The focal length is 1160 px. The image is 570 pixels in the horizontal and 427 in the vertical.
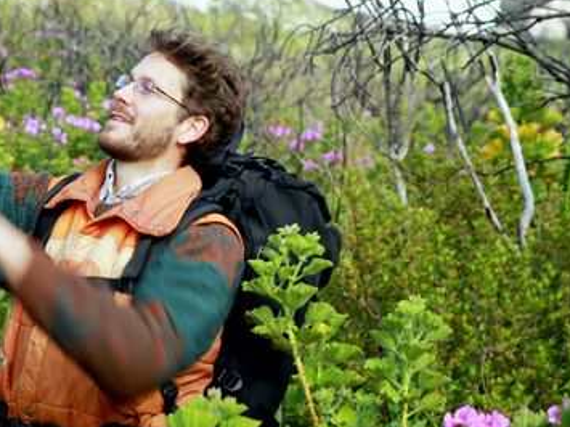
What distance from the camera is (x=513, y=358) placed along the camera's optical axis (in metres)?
3.20

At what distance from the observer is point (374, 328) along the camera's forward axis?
135 inches

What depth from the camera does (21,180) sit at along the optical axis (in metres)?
2.49

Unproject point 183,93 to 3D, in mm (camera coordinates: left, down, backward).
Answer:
(217, -257, -2480)

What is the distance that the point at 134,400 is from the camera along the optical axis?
6.81 ft

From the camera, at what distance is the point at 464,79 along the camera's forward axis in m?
8.63

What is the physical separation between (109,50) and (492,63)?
455 cm

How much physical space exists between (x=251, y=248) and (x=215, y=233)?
14 cm

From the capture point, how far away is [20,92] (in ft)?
21.5

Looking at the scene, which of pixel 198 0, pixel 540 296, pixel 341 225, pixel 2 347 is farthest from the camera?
pixel 198 0

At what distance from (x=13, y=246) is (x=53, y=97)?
5946 mm

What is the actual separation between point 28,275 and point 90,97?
14.9 ft

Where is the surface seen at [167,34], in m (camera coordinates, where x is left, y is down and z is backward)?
(0.26, -0.40, -2.57)

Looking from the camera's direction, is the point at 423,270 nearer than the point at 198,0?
Yes

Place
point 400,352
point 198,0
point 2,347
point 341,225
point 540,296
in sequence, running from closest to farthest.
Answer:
1. point 400,352
2. point 2,347
3. point 540,296
4. point 341,225
5. point 198,0

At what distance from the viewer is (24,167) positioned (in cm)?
549

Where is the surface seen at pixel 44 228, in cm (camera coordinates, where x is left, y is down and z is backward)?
(49, 3, -233)

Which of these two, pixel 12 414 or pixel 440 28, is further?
pixel 440 28

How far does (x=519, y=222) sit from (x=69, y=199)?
220cm

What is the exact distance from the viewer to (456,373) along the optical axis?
3.24 meters

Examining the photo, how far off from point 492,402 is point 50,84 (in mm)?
5120

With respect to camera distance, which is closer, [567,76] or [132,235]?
[132,235]

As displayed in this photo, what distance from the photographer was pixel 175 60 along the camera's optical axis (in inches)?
98.5
